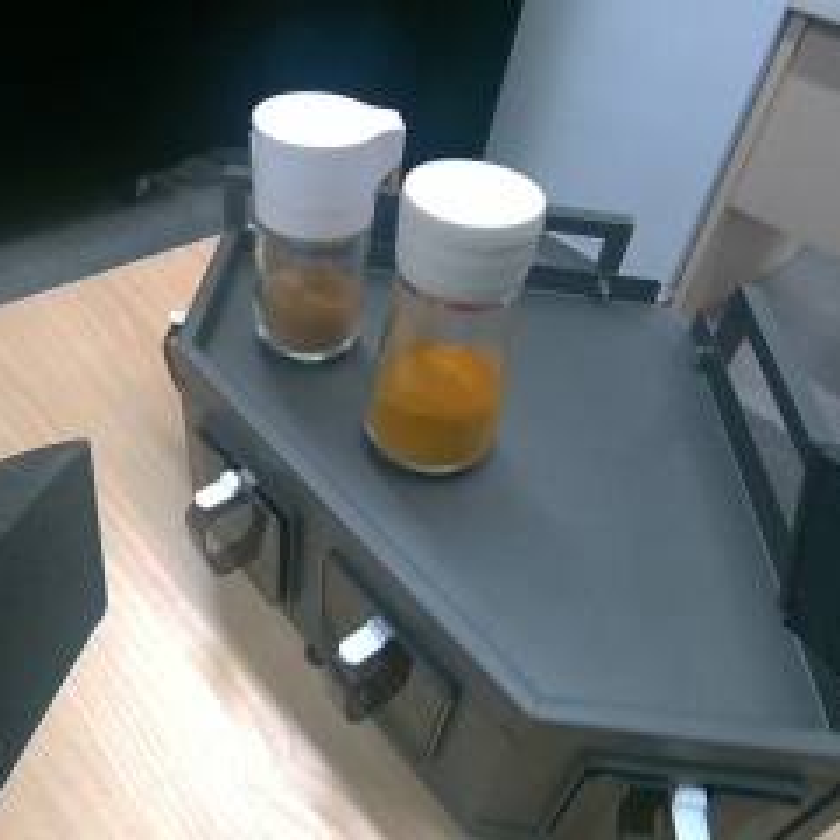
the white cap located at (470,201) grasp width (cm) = 5.7
